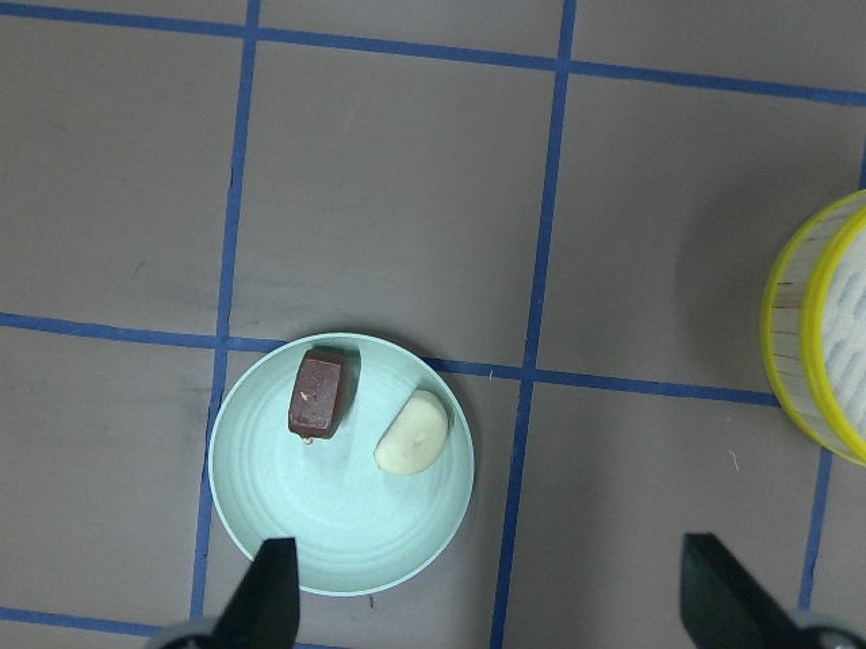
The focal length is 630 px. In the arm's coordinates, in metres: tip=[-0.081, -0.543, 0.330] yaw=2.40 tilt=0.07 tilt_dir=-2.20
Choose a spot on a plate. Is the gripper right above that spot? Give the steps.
Plate: at (368, 527)
Where the gripper would land: (456, 385)
Error right in the picture ≈ -0.069 m
Error up in the picture ≈ -0.111 m
Picture right, in the arm's axes = (cos(yaw), sin(yaw)) = (cos(2.40), sin(2.40)) = (-0.737, 0.675)
Picture up, in the arm's axes = (-sin(yaw), cos(yaw)) = (-0.675, -0.737)
Move = error right · picture right + error up · picture up = -0.069 · (-0.737, 0.675) + (-0.111) · (-0.675, -0.737) = (0.126, 0.035) m
Target = tip + move = (-0.081, -0.543) + (0.126, 0.035) = (0.045, -0.508) m
Distance to move = √(0.126² + 0.035²) = 0.131 m
Lined up (within 0.02 m)? 0.131 ≥ 0.02, so no
